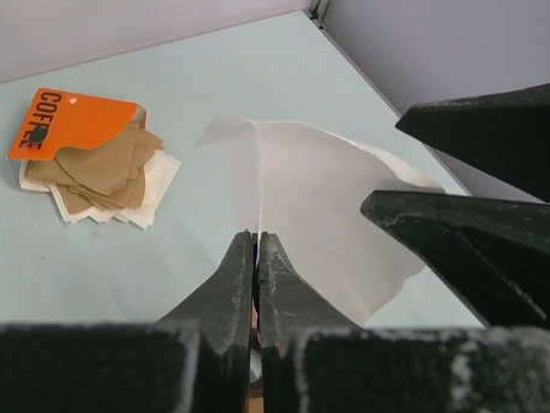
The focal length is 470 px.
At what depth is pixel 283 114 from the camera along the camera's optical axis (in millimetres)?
760

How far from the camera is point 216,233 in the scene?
2.029ft

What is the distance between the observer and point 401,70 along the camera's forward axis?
0.876 m

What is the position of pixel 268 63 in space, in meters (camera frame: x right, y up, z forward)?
(-0.012, 0.252, 0.813)

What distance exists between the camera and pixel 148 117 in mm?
681

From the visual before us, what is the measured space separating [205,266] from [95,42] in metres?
0.387

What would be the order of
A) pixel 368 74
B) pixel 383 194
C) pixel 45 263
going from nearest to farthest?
pixel 383 194 → pixel 45 263 → pixel 368 74

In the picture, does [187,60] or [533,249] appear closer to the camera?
[533,249]

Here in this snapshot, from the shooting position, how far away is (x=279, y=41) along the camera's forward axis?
33.52 inches

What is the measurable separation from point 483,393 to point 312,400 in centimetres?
1.2

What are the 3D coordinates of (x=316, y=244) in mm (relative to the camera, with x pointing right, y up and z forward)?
(17, -15, 190)

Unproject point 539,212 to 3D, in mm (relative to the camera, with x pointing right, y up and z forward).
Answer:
(77, -2, 137)

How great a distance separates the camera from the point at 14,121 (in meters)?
0.617

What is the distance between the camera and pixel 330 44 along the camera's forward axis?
89.0 centimetres

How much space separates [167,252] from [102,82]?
0.294m

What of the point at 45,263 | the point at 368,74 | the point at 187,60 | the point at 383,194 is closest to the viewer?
the point at 383,194

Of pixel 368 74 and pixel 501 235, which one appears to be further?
pixel 368 74

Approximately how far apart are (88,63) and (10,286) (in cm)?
36.2

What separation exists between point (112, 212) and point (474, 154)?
484 mm

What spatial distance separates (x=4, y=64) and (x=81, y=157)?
0.194 metres

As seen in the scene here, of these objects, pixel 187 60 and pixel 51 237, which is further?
pixel 187 60

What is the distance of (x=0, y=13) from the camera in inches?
22.33

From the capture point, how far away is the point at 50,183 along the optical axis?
57.3 centimetres
